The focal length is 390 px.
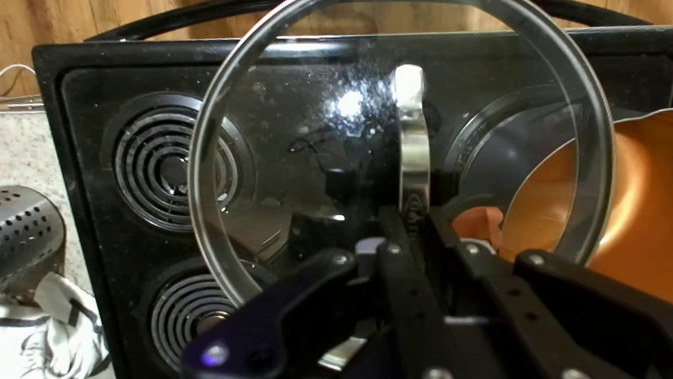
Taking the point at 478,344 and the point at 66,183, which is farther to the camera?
the point at 66,183

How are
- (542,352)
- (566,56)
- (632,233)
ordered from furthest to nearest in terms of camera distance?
(632,233) → (566,56) → (542,352)

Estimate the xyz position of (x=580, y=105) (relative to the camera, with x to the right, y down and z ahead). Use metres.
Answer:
(0.123, -0.043, 0.197)

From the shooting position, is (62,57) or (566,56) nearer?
(566,56)

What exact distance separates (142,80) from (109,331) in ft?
1.20

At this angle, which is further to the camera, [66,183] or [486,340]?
[66,183]

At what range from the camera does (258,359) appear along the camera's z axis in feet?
0.28

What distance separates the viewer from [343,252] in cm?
12.3

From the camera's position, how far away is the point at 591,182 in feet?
0.67

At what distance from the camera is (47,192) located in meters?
0.53

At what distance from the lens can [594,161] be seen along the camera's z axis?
7.92 inches

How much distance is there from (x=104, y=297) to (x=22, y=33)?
119.6 cm

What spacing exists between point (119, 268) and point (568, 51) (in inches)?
21.77

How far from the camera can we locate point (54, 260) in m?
0.55

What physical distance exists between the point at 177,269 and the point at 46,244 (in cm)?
17.3

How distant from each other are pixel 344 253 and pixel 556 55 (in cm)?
15.2

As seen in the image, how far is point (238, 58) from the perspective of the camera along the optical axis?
0.621 feet

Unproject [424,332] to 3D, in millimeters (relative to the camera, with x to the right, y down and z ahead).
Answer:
(18, 30, 82)

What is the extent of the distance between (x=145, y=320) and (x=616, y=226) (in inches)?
24.86

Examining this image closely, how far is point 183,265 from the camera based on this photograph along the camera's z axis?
519 millimetres

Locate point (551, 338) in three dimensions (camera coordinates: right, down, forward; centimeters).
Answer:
(4.4, 3.0, 7.9)

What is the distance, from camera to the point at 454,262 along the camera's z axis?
0.416 feet

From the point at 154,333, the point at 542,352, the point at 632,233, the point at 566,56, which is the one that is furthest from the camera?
the point at 154,333
